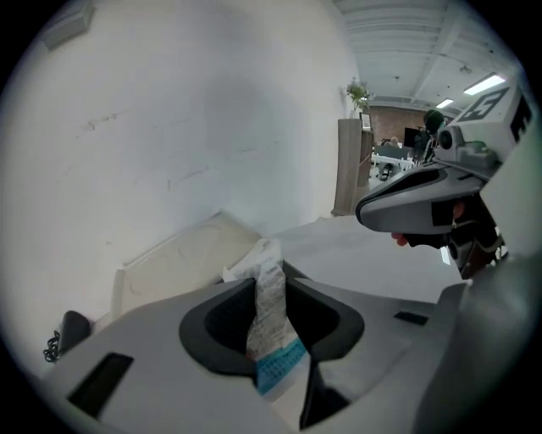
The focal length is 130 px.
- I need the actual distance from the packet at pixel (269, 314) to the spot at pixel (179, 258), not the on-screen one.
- I'd say 6.4 inches.
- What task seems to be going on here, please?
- A gripper seems to be picking up or holding a crinkled whitish item with a blue section.
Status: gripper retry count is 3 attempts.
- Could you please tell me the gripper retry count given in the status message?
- 3 attempts
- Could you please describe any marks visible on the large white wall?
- The white wall has a few faint scuffs and scratch marks on it.
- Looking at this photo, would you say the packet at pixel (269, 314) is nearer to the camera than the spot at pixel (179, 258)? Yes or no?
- yes
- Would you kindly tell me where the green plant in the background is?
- The green plant is on top of the tall greyish-brown cabinet-like structure.
